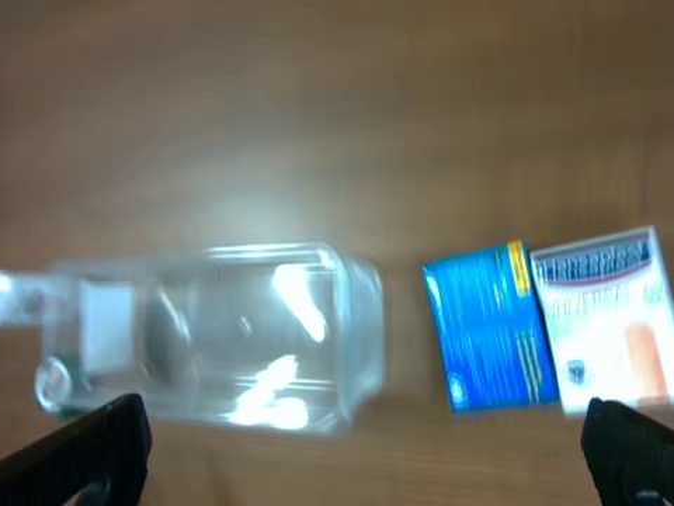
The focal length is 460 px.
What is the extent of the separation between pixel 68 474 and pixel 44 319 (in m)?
0.598

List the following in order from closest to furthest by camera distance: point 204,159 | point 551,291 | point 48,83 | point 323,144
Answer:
point 551,291 < point 323,144 < point 204,159 < point 48,83

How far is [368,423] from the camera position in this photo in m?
0.400

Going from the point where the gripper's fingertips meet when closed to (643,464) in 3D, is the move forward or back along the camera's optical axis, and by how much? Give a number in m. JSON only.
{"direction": "back", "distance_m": 0.023}

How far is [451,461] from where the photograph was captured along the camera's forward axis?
1.200 feet

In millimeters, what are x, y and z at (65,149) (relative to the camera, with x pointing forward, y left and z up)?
(605, 342, 131)

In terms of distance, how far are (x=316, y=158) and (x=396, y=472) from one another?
29.3 cm

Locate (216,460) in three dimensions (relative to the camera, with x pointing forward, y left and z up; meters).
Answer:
(0.469, 0.120, -0.209)

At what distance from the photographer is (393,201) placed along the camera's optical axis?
0.403m

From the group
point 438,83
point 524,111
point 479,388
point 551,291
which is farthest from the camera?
point 438,83

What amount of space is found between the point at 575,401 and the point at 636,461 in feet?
0.833

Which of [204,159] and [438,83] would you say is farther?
[204,159]

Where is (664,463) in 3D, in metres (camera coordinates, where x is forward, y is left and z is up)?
(0.066, -0.051, -0.033)

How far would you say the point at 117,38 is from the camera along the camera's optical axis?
57.6 cm

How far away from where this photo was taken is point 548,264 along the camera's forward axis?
305mm

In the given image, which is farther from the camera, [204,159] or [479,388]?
[204,159]

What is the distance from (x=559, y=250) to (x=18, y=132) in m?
0.696

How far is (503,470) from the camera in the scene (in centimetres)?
34.7

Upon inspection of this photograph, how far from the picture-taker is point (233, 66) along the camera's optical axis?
1.617 feet

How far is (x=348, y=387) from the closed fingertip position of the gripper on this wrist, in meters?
0.283

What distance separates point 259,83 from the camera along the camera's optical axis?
477 mm

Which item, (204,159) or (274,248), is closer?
(274,248)

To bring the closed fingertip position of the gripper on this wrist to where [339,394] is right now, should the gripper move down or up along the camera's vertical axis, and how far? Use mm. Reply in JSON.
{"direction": "down", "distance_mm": 79}

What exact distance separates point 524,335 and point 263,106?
13.18 inches

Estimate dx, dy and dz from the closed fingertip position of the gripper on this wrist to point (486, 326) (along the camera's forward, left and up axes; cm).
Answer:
(23.4, -10.2, -2.0)

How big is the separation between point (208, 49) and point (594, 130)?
0.403 meters

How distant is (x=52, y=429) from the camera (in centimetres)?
57.9
